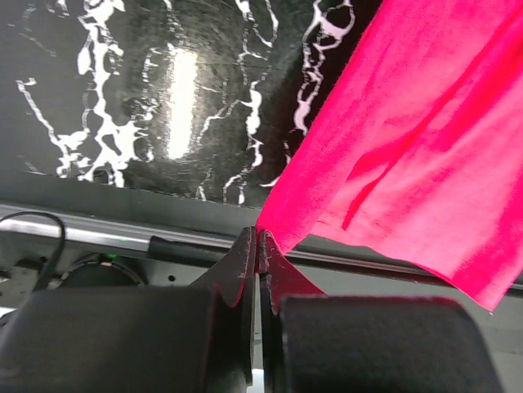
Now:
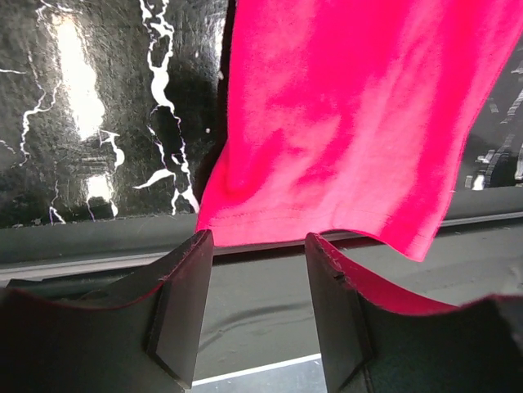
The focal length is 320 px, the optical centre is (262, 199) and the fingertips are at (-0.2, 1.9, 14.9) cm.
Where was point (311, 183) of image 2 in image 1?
[400, 212]
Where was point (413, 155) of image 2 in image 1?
[495, 209]
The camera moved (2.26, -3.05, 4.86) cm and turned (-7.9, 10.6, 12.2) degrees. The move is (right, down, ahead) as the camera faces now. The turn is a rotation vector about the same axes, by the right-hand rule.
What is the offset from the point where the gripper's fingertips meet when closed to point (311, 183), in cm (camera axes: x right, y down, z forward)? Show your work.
Same point in image 1: (400, 212)
Lens distortion: small
Corrected for the turn = (400, 212) rotated by (7.9, -10.6, -12.2) degrees = (331, 147)
Disparity in y = 147 - 183 = -36 px
Pixels from centre = 147 - 199 = -52 px
Depth = (focal length * move down - pixels from centre * move ahead) / disparity = (320 * (-3.05) - (-52) * 4.86) / (-36) = (-976 - (-252.72)) / (-36) = -723.28 / (-36) = 20.1 cm
Right of the camera = (x - centre x) * depth / focal length = (311 - 262) * 20.1 / 320 = 3.1 cm
Down from the camera = (y - centre y) * depth / focal length = (183 - 199) * 20.1 / 320 = -1.0 cm
Offset = (right, down, depth) - fingertips = (3.1, -1.0, 20.1) - (-0.2, 1.9, 14.9) = (3.3, -2.9, 5.2) cm
Between the fingers? no
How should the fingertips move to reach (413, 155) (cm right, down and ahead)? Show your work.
Same point in image 1: (495, 209)
Lens distortion: small
Corrected for the turn = (495, 209) rotated by (7.9, -10.6, -12.2) degrees = (410, 127)
Disparity in y = 127 - 155 = -28 px
Pixels from centre = 127 - 199 = -72 px
Depth = (focal length * move down - pixels from centre * move ahead) / disparity = (320 * (-3.05) - (-72) * 4.86) / (-28) = (-976 - (-349.92)) / (-28) = -626.08 / (-28) = 22.4 cm
Right of the camera = (x - centre x) * depth / focal length = (413 - 262) * 22.4 / 320 = 10.6 cm
Down from the camera = (y - centre y) * depth / focal length = (155 - 199) * 22.4 / 320 = -3.1 cm
Offset = (right, down, depth) - fingertips = (10.6, -3.1, 22.4) - (-0.2, 1.9, 14.9) = (10.8, -5.0, 7.5) cm
Between the fingers? no
